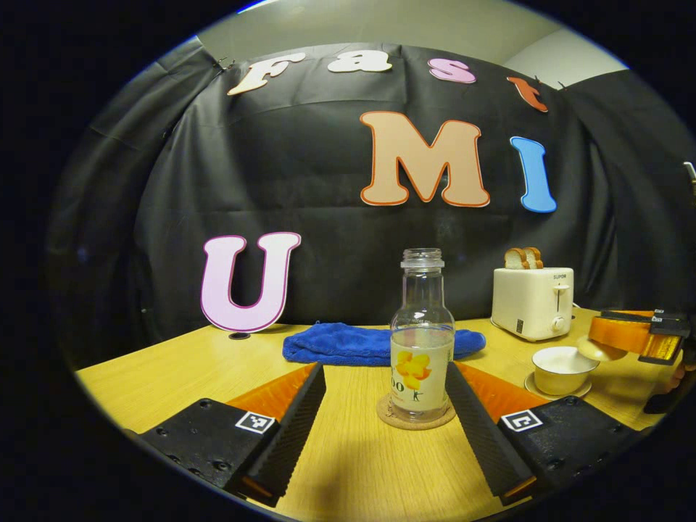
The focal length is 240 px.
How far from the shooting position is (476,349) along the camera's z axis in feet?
1.07

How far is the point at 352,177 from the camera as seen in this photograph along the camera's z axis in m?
0.60

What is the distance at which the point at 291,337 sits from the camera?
1.234ft

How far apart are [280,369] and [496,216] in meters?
0.70

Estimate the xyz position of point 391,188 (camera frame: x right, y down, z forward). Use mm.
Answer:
(110, -218, 575)

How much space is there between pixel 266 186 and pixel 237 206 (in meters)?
0.11

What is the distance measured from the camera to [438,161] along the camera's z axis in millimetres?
561

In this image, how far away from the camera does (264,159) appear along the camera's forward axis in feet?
2.06

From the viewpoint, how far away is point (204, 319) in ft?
2.03

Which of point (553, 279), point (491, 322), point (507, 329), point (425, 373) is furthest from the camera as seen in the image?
point (491, 322)

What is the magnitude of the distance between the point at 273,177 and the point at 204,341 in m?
0.53

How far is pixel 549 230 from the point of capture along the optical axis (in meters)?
0.56

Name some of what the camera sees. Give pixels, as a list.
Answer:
- water bottle [420, 340]

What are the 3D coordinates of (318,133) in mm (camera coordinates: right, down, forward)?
(-105, -433, 601)

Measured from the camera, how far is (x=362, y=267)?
61.8 cm

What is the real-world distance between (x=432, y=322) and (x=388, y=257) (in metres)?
0.44

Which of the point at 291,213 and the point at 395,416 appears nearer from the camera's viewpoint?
the point at 395,416

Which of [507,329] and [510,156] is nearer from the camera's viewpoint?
[507,329]
